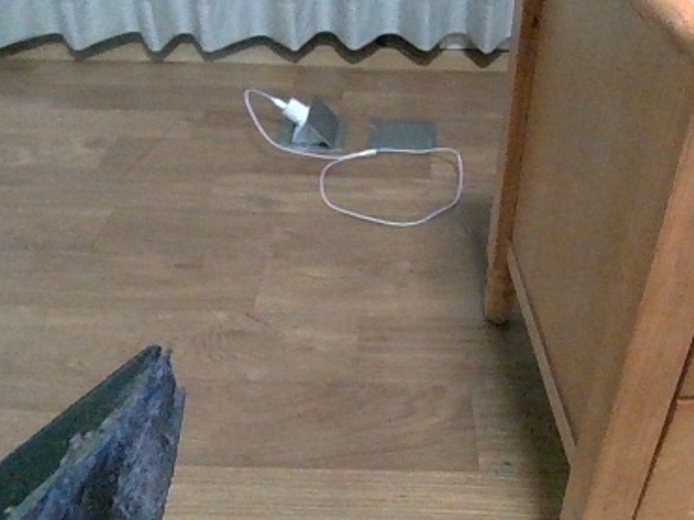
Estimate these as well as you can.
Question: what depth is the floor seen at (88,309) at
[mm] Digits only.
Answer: 954

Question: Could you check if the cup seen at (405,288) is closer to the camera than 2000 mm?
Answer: Not visible.

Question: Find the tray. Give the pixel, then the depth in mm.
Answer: Can't see any tray.

